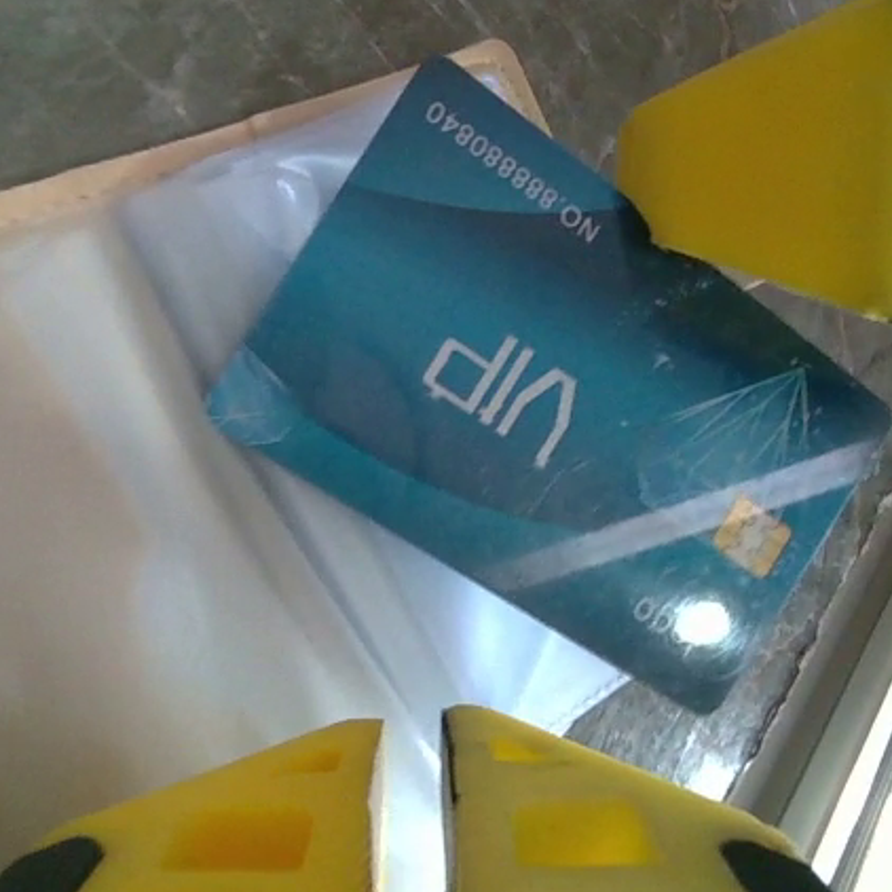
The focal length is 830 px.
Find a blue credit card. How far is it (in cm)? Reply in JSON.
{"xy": [537, 392], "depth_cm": 10.9}
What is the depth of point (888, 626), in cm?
22.3
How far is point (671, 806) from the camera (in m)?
0.07
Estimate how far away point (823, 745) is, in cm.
19.3
